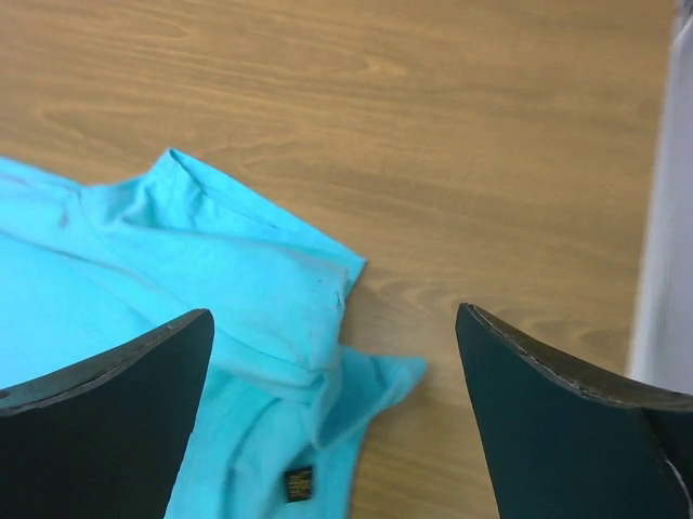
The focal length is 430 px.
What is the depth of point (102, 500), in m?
0.083
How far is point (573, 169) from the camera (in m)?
0.283
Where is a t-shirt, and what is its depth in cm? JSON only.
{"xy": [104, 262], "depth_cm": 26.5}
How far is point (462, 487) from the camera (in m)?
0.235
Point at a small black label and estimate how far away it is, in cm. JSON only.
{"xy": [297, 480], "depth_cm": 23.5}
